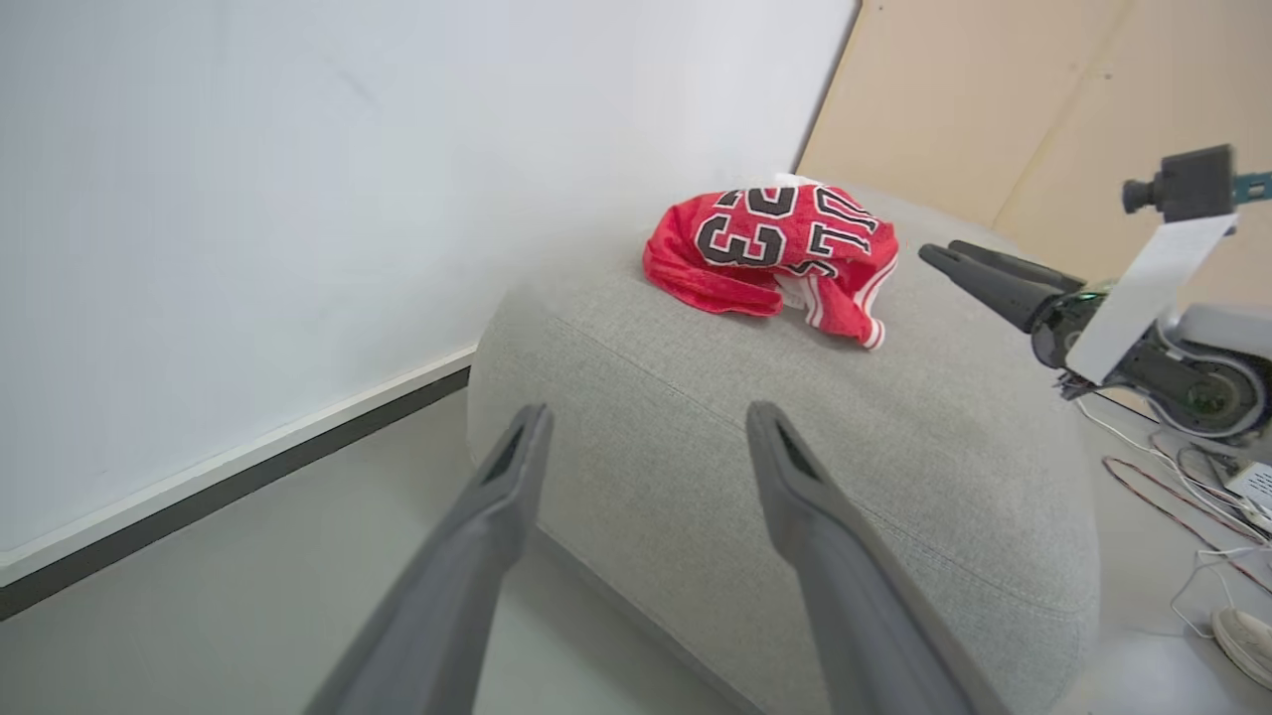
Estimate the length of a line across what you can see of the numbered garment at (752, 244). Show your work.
True span ≈ 21.2 cm
Endpoints: (658, 223), (887, 275)
Apparent span = sqrt((887 - 658)^2 + (275 - 223)^2) = 235 px
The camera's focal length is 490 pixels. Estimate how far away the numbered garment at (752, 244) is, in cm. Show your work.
Depth = focal length * true span / apparent span = 490 * 21.2 / 235 = 44.2 cm
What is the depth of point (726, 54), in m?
0.93
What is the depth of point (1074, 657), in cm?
30.2
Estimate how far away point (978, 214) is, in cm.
124.7
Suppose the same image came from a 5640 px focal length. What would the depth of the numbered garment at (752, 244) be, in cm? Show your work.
Depth = focal length * true span / apparent span = 5640 * 21.2 / 235 = 508.8 cm
